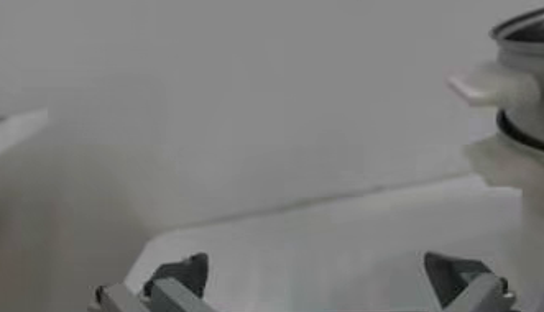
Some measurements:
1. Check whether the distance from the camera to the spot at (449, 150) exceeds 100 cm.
no
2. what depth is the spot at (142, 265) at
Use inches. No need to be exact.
The spot at (142, 265) sits about 27 in away.
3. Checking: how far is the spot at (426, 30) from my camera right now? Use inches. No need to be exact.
Roughly 26 in from the viewpoint.
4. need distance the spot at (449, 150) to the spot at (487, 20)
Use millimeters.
My estimate is 174 mm.
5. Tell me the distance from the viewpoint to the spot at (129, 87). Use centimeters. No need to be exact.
The depth is 72 cm.
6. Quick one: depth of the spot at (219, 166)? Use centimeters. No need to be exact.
Somewhere near 75 cm.
